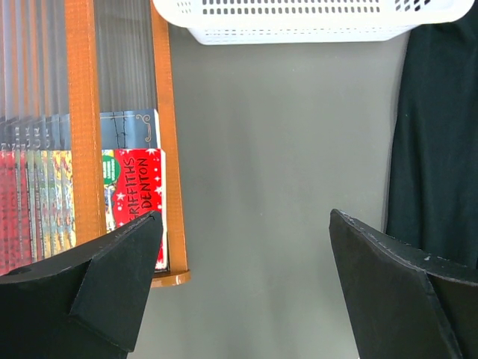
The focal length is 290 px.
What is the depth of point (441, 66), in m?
0.403
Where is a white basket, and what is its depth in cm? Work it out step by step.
Pixel: (216, 22)
Endpoints: (171, 22), (438, 22)
Size in pixels = 438 - 171 = 267 px
Real size: about 28.5 cm
Depth = focal length * real size / size in pixels = 290 * 28.5 / 267 = 31.0 cm
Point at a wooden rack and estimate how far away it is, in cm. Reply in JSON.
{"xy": [84, 93], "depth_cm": 22.5}
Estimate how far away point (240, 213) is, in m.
0.379
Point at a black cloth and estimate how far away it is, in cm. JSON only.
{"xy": [434, 170], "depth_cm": 39.1}
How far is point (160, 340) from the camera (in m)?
0.359
